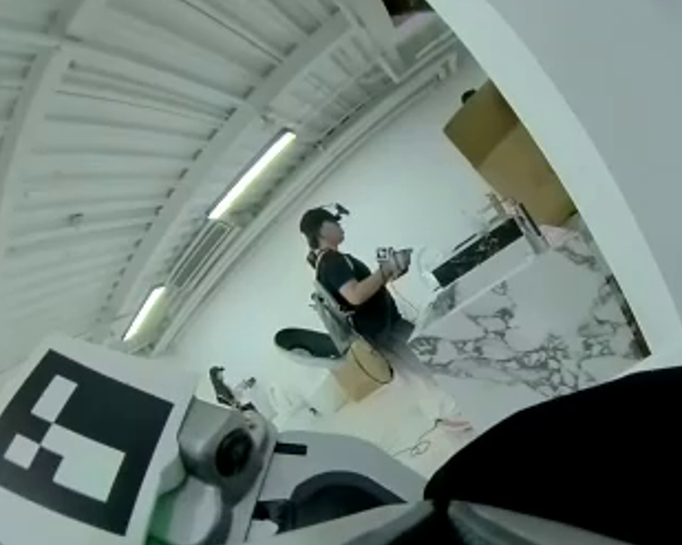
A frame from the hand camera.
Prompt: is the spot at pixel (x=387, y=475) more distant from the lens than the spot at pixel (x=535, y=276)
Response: no

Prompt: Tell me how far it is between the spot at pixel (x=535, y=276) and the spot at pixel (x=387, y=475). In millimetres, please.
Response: ~613 mm

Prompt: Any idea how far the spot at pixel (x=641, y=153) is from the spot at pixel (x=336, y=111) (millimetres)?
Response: Best guess: 3937 mm.

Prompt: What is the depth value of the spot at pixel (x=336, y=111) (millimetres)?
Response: 3823 mm.

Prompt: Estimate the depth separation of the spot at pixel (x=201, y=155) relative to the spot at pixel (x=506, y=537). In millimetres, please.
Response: The spot at pixel (x=201, y=155) is farther by 3169 mm.

